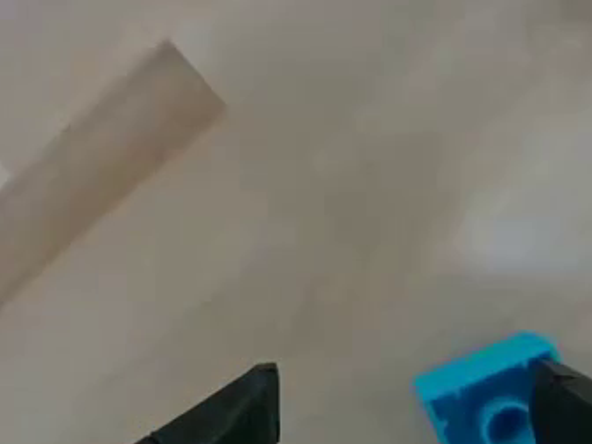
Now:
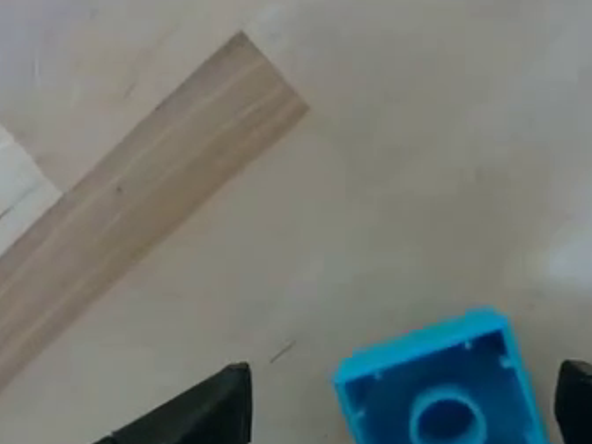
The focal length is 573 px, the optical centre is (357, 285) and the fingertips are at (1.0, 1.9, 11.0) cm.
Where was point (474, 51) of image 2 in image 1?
[363, 62]
